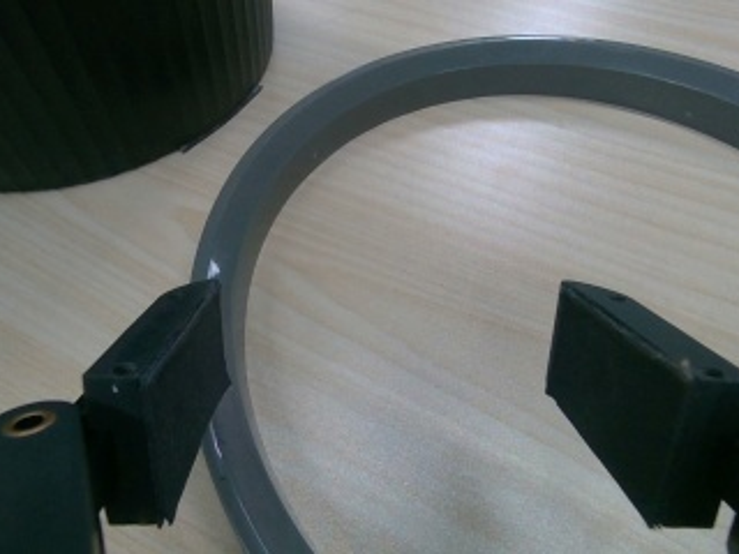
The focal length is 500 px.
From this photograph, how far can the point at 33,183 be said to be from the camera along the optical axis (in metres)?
0.185

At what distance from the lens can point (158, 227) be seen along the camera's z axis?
0.181 meters

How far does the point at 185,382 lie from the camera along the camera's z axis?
0.252ft

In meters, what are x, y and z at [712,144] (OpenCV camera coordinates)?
(0.143, -0.056, 0.217)

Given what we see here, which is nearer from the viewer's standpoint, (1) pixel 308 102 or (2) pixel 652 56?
(1) pixel 308 102

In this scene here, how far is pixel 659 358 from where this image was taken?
0.237 feet

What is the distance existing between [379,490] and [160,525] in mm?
78

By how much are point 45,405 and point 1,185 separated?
0.165 meters

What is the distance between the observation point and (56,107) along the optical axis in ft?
0.541

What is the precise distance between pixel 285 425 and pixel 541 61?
18.5cm

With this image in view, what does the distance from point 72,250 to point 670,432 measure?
18.3cm

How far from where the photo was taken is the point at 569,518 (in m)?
0.133

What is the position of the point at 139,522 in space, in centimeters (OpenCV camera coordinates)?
(-3.1, 3.4, 6.6)

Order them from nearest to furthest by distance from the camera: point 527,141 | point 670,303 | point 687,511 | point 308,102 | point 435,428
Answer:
point 687,511 → point 435,428 → point 670,303 → point 308,102 → point 527,141

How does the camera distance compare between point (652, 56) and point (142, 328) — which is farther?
point (652, 56)

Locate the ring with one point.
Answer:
[241,266]

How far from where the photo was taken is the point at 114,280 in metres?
0.168

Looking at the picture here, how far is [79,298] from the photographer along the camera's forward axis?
163 mm
